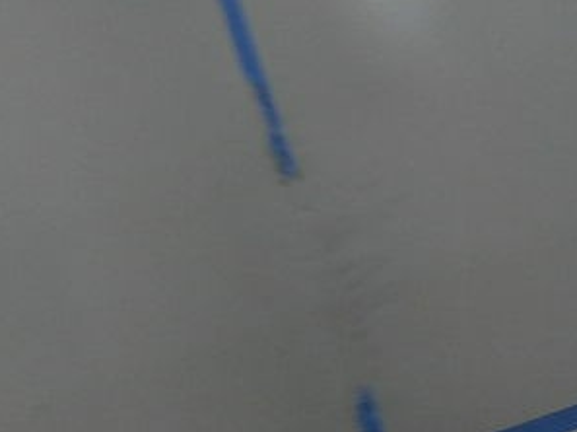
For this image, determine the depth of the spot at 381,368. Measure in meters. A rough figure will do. 0.42m.
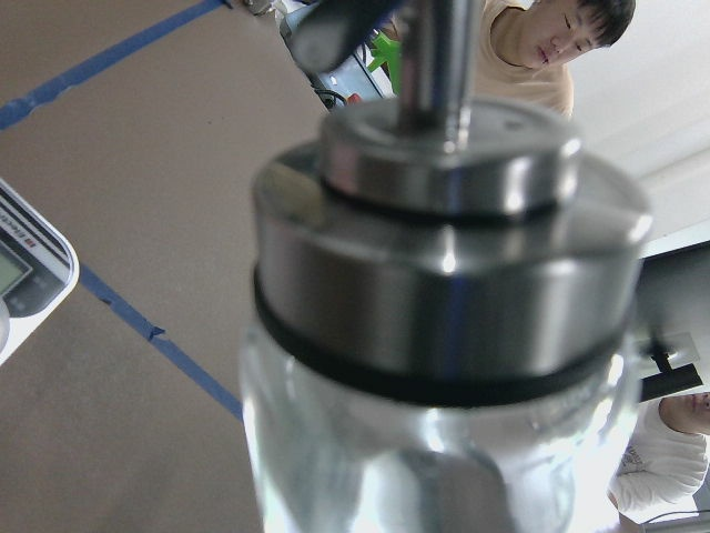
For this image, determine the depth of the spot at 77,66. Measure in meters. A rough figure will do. 0.32m.
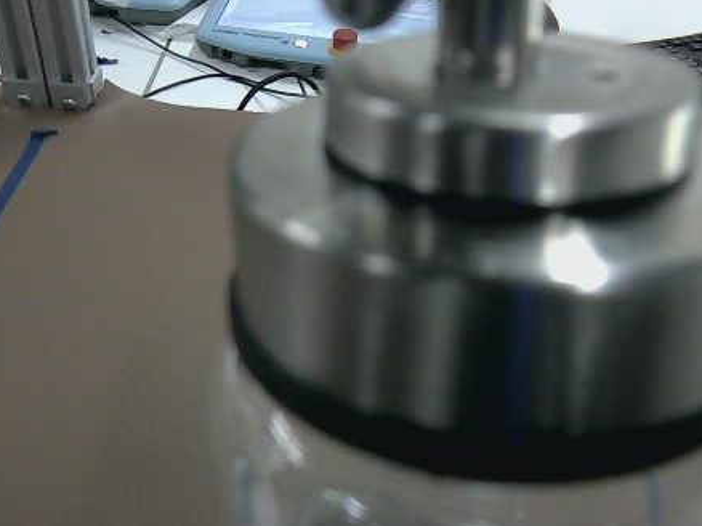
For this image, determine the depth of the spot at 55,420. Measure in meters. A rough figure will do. 0.37m.
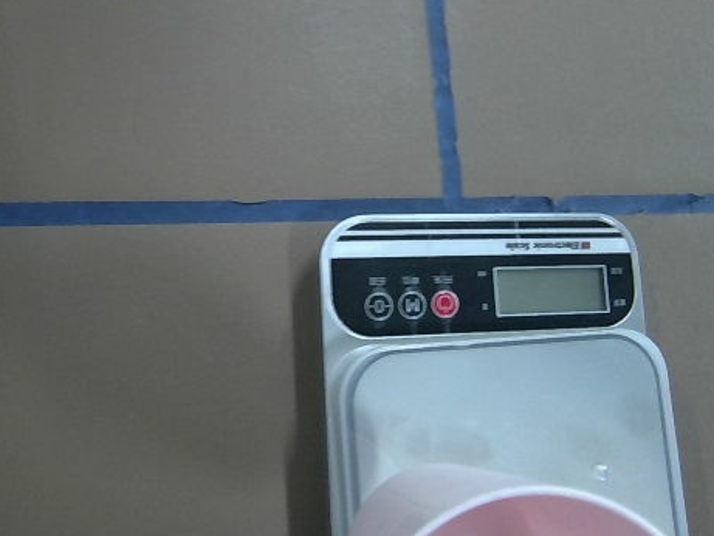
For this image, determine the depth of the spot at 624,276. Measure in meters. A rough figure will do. 0.33m.
